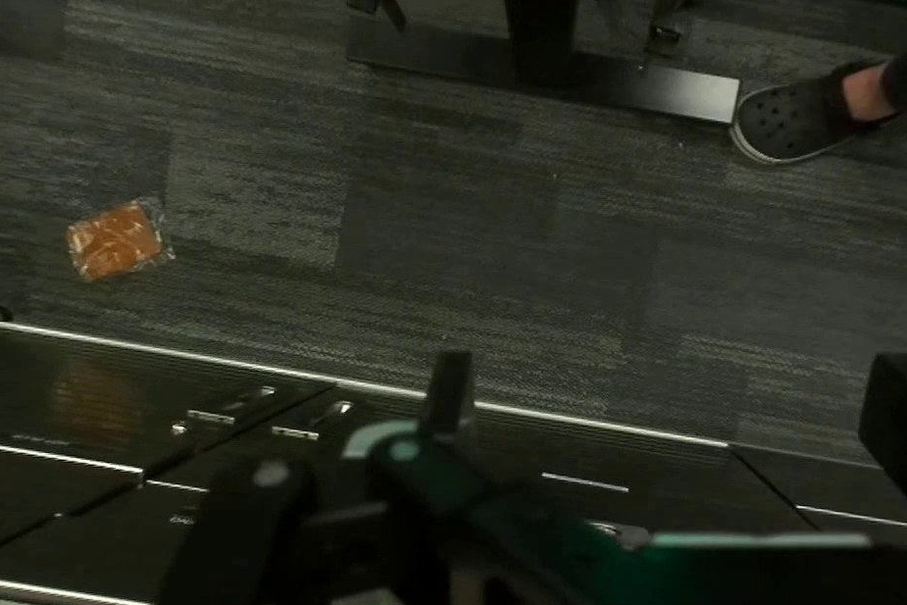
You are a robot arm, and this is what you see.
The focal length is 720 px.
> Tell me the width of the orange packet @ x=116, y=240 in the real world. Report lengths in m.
0.124 m
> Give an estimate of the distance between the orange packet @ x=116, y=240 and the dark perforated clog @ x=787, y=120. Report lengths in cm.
124.3 cm
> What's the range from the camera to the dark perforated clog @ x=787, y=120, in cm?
124.1 cm
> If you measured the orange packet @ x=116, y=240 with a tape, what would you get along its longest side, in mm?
180 mm
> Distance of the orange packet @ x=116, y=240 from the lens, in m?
1.352 m
